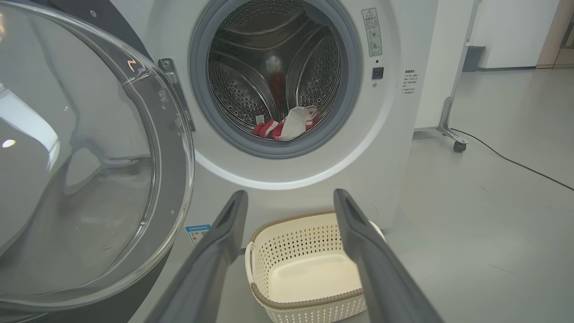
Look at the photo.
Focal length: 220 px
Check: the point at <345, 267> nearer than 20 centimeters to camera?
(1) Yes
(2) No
2
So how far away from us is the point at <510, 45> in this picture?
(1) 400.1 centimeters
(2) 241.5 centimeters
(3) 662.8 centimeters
2
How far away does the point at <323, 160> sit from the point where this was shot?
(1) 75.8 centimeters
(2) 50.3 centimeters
2
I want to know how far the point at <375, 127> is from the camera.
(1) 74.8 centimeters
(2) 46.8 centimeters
2
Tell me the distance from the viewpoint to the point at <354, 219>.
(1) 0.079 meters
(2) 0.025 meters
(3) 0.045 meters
1
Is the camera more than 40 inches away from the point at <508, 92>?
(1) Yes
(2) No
1
